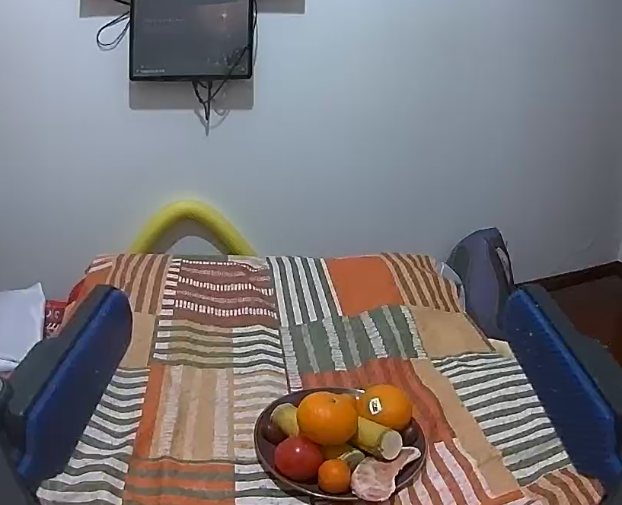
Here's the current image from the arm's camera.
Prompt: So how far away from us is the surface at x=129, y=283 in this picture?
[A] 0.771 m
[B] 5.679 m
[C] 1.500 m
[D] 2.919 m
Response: A

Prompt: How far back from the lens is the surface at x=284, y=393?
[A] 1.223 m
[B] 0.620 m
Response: B

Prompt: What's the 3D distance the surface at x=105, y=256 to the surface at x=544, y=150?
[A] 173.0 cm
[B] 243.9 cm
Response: A

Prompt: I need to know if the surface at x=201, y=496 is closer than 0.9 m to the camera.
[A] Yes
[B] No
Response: A

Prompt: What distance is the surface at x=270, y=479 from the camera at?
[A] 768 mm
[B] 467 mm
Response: B

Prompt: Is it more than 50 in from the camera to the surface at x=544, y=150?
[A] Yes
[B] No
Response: A

